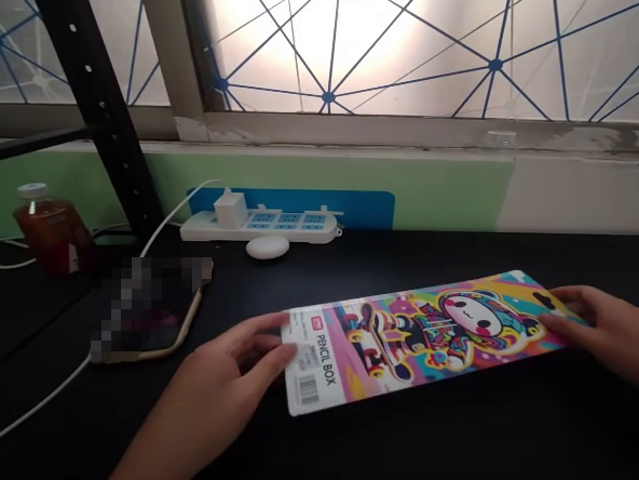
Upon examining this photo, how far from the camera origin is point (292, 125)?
1.794 ft

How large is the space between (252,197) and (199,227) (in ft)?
0.339

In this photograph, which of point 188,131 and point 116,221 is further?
point 116,221

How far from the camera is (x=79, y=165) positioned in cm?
61.4

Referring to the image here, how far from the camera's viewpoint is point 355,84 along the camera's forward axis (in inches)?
18.93

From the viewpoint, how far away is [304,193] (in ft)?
1.872

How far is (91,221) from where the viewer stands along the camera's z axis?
2.114 feet

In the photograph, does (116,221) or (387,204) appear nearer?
(387,204)

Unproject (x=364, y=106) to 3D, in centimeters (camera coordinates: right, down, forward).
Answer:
(7.2, -28.7, 50.6)

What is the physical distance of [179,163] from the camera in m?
0.537

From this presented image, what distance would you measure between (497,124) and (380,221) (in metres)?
0.298

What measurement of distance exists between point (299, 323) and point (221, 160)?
339mm

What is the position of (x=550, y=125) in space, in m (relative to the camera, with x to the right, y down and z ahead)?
(0.387, -0.249, 0.487)

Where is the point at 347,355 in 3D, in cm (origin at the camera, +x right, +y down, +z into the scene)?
(2.8, 12.8, 33.1)

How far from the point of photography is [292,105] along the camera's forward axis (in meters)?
0.519

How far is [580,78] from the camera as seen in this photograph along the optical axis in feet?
1.412

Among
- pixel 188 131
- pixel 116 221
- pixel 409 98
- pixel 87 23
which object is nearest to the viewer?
pixel 87 23

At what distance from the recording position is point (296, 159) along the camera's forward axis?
1.672 feet

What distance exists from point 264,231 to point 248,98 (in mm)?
285

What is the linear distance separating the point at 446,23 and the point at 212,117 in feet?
1.369

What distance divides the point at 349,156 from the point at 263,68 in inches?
8.79

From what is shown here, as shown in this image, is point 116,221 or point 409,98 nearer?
point 409,98

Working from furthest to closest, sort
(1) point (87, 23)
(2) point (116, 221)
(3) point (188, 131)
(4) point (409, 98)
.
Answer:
(2) point (116, 221) > (3) point (188, 131) > (4) point (409, 98) > (1) point (87, 23)
